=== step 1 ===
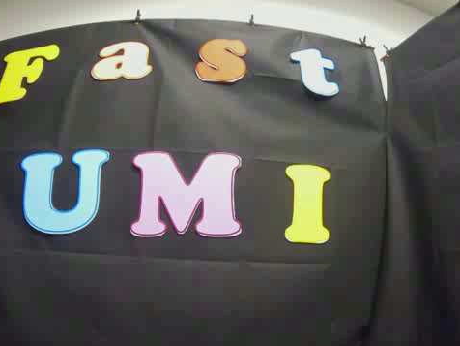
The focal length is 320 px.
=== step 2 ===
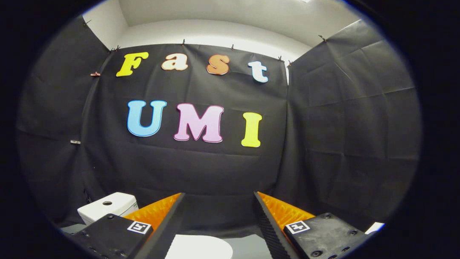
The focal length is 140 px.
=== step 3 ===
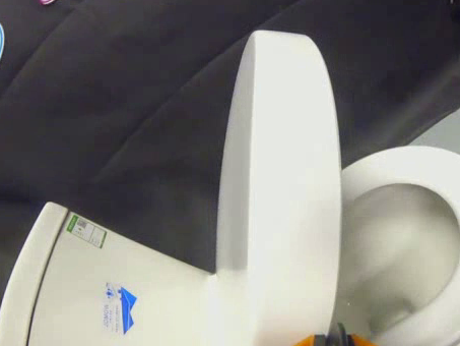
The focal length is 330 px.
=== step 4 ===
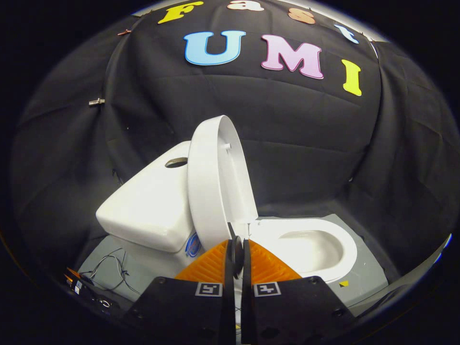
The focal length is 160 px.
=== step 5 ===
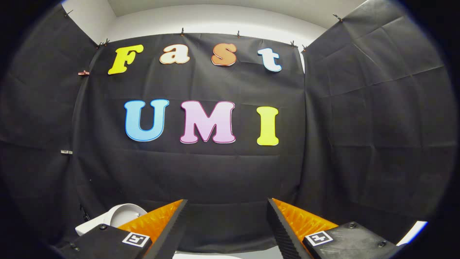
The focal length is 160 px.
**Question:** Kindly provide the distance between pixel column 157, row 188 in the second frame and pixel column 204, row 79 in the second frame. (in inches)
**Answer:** 41.3

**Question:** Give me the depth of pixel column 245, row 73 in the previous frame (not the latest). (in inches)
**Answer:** 24.7

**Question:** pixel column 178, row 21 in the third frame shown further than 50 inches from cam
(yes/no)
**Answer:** no

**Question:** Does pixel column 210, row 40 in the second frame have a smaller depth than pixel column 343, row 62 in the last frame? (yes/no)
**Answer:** no

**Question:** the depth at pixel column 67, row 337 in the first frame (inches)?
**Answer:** 31.7

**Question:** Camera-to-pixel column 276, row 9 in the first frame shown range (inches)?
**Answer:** 54.7

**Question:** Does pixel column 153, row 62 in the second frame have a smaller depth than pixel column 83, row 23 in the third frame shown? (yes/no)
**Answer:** no

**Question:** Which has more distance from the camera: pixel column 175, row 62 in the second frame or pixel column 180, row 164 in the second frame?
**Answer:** pixel column 175, row 62 in the second frame

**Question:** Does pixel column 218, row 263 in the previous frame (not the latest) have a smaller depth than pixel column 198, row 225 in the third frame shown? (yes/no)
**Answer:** yes

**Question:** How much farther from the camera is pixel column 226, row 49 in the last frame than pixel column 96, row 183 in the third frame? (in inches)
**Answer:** 9.5

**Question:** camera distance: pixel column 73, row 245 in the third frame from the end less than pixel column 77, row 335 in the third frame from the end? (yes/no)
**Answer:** no

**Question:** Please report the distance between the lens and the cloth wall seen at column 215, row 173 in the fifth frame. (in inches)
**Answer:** 37.5

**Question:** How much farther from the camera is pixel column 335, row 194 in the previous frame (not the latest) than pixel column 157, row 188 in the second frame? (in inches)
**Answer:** 6.4

